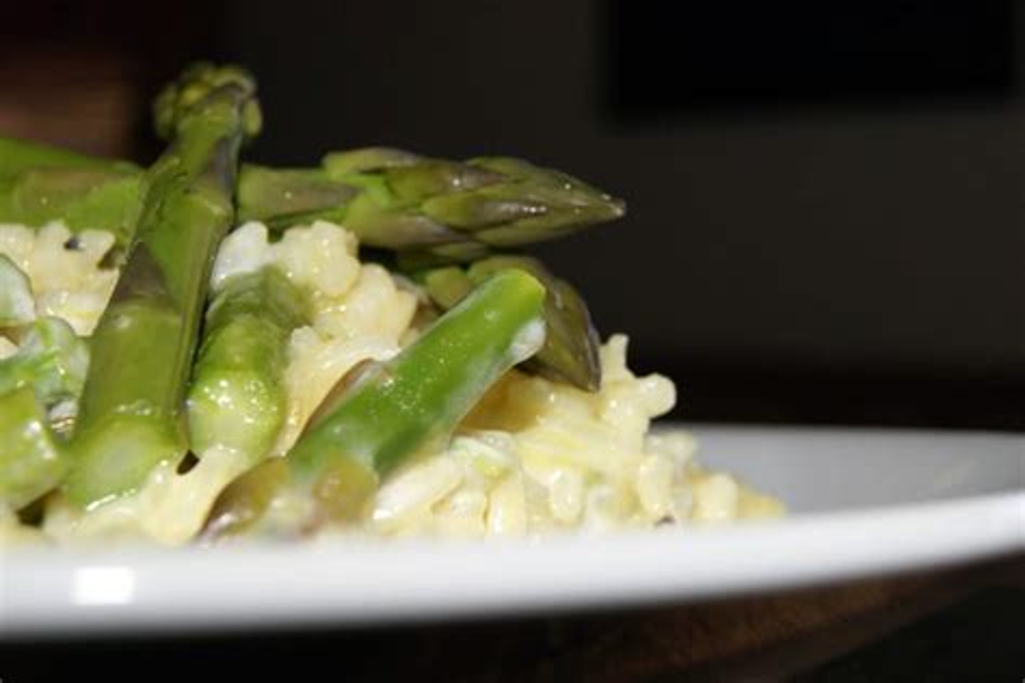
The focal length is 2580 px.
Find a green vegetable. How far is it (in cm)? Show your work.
Pixel: (161, 286)
Endpoints: (96, 502), (221, 70)
Apparent size = √((221 − 96)² + (502 − 70)²) = 450 px
Actual size ≈ 5.5 cm
Distance from the camera = focal length × actual size ÷ apparent size = 2580 × 5.5 ÷ 450 = 31.5 cm
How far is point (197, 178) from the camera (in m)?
0.34
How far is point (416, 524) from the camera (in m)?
0.29
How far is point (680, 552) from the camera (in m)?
0.23
